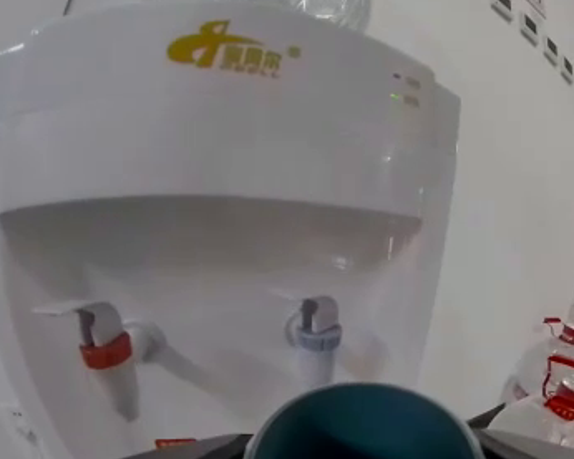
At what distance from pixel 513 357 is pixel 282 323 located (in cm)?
94.0

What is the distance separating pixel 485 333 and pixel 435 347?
20.2 cm

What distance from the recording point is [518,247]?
0.524 metres

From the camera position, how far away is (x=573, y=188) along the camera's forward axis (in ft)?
1.899

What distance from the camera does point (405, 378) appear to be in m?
0.157

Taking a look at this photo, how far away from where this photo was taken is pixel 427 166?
144mm

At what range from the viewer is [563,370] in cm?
23.8

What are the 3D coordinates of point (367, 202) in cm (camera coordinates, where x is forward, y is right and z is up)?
(13.7, 4.3, 1.6)

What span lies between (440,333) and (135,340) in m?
0.600

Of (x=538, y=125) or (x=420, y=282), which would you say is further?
(x=538, y=125)

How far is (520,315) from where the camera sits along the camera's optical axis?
542mm

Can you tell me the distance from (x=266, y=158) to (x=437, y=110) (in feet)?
0.367

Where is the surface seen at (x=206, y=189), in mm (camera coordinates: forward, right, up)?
(123, -37, 19)

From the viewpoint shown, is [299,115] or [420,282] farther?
[420,282]

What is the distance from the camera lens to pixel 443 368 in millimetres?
490

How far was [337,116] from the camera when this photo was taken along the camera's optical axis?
0.132 m

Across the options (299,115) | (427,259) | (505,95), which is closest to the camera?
(299,115)

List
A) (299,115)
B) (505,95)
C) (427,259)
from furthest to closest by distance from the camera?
(505,95) → (427,259) → (299,115)

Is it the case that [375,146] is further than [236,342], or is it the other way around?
[236,342]

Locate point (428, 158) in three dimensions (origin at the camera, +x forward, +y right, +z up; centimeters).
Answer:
(14.3, 8.4, 4.9)

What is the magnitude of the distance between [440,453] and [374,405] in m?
0.032

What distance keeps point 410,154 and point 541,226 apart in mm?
807

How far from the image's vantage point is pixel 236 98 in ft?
0.407
